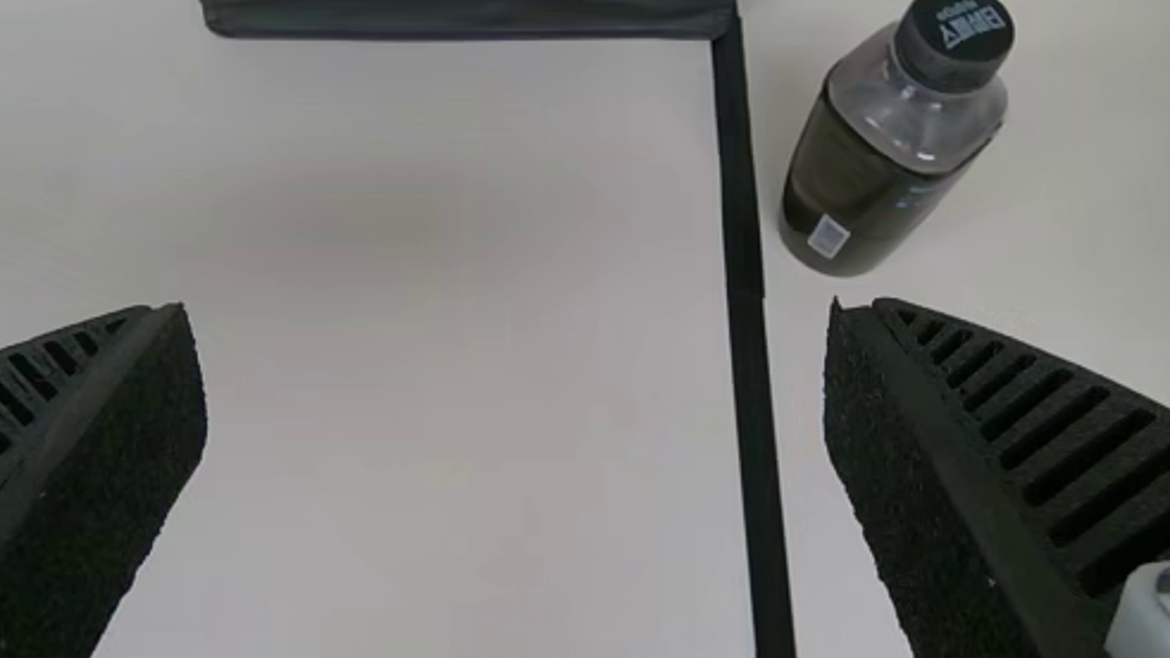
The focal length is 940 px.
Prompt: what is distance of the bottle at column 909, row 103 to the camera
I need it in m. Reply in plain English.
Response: Relative to the camera, the bottle at column 909, row 103 sits at a depth of 0.36 m.

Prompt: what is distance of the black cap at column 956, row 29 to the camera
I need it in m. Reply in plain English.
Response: Relative to the camera, the black cap at column 956, row 29 sits at a depth of 0.34 m.

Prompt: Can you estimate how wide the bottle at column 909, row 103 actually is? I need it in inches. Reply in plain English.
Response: The real-world width of the bottle at column 909, row 103 is close to 3 in.

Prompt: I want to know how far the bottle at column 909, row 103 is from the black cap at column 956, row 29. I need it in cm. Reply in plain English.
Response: The 3D distance between the bottle at column 909, row 103 and the black cap at column 956, row 29 comes to 3 cm.

